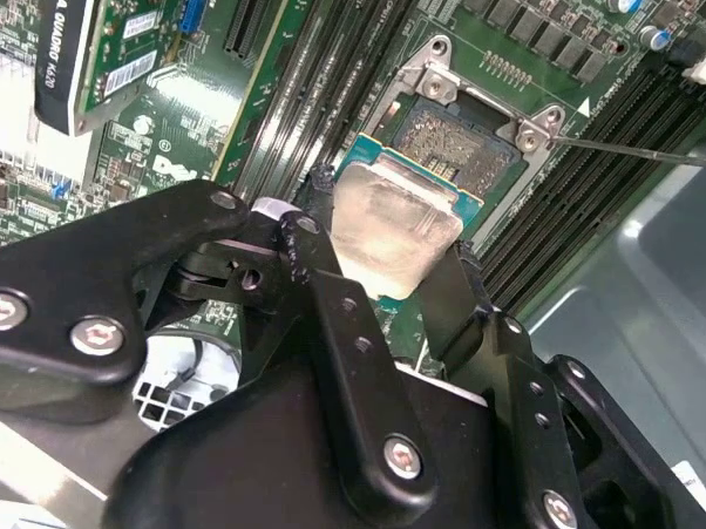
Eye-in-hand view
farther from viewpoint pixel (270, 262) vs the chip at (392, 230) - the chip at (392, 230)
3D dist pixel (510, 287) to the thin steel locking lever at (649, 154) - 10.6cm
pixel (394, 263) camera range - 15.3cm
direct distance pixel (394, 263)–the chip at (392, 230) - 1.3cm
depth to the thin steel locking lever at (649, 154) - 14.5cm
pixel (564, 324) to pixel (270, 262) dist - 17.7cm
